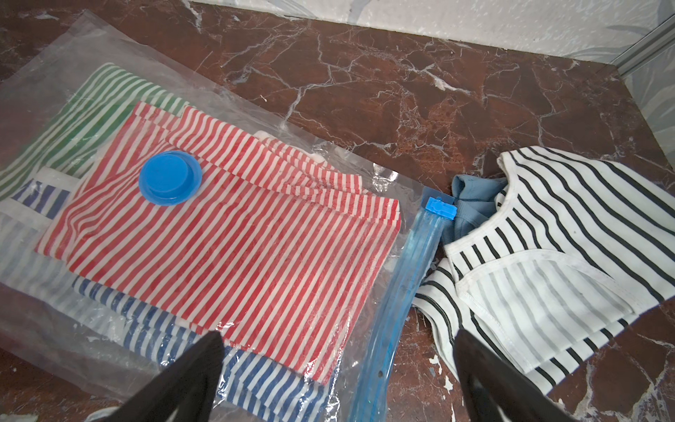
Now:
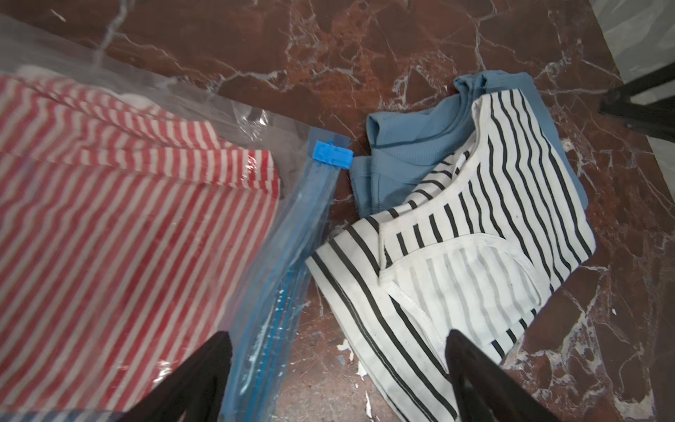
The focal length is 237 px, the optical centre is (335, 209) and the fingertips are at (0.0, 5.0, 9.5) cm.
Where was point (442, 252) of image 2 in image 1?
[502, 267]
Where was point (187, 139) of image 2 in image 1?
[344, 185]
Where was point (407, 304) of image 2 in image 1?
[479, 311]
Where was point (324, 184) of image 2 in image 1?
[435, 228]
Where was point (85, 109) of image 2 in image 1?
[288, 160]
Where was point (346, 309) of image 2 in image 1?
[441, 318]
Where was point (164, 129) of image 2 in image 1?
[332, 177]
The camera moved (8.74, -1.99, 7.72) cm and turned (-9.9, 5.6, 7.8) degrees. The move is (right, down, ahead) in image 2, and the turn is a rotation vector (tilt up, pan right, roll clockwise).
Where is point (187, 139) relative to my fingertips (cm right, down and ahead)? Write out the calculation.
In image 1: (344, 185)
Lens distortion: small
Without the rotation = (344, 185) rotated by (9.9, -5.6, -7.8) degrees = (314, 143)
Shift in x = 314 − 187 = 127 px
Pixels from centre = 314 − 335 = -21 px
Depth = (focal length × move right − pixels from centre × move ahead) / shift = (237 × 8.74 − (-21) × 7.72) / 127 = (2071.38 − (-162.12)) / 127 = 2233.5 / 127 = 17.6 cm
Right of the camera ≈ -11.0 cm
Down from the camera ≈ -4.9 cm
From the fingertips = (right, down, depth) − fingertips = (-11.0, -4.9, 17.6) − (0.0, 5.0, 9.5) = (-11.0, -9.9, 8.1) cm
Between the fingers? no
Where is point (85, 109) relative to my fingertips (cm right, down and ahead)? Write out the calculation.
In image 1: (288, 160)
Lens distortion: small
Without the rotation = (288, 160) rotated by (9.9, -5.6, -7.8) degrees = (251, 123)
Shift in x = 251 − 85 = 166 px
Pixels from centre = 251 − 335 = -84 px
Depth = (focal length × move right − pixels from centre × move ahead) / shift = (237 × 8.74 − (-84) × 7.72) / 166 = (2071.38 − (-648.48)) / 166 = 2719.86 / 166 = 16.4 cm
Right of the camera ≈ -17.4 cm
Down from the camera ≈ -6.5 cm
From the fingertips = (right, down, depth) − fingertips = (-17.4, -6.5, 16.4) − (0.0, 5.0, 9.5) = (-17.4, -11.5, 6.9) cm
Between the fingers? no
